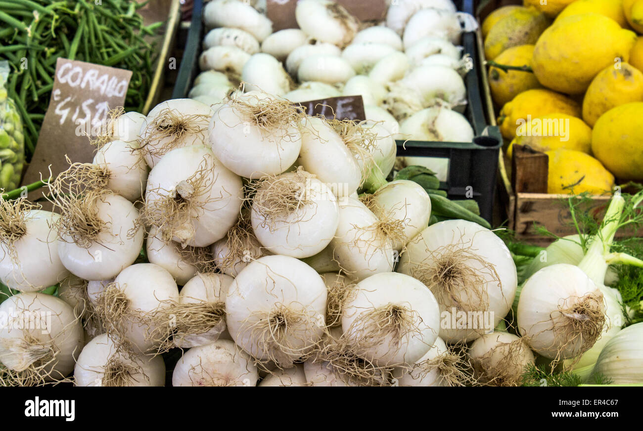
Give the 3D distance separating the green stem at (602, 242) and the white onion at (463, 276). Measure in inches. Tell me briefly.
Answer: Best guess: 5.9 in.
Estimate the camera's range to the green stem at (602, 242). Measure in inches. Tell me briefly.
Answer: 23.0 in from the camera.
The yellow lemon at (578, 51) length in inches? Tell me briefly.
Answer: 4.7 in or so.
